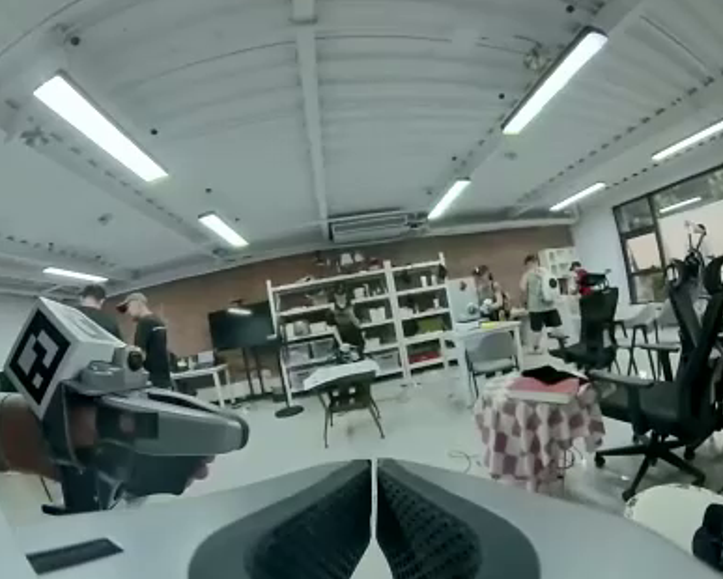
The photo places the spot at pixel (x=139, y=275) at a depth of 4.9 m.
Relative to the camera, the spot at pixel (x=408, y=152) sits at a depth of 3.1 m.
Relative to the camera, the spot at pixel (x=535, y=387) sits at a depth of 1.0 m.
From the lens, the spot at pixel (x=376, y=247) is about 5.0 m away.
Looking at the spot at pixel (x=527, y=223) and the spot at pixel (x=531, y=180), the one further back is the spot at pixel (x=527, y=223).
From the viewpoint of this photo, the spot at pixel (x=290, y=297) is 4.7 m away.
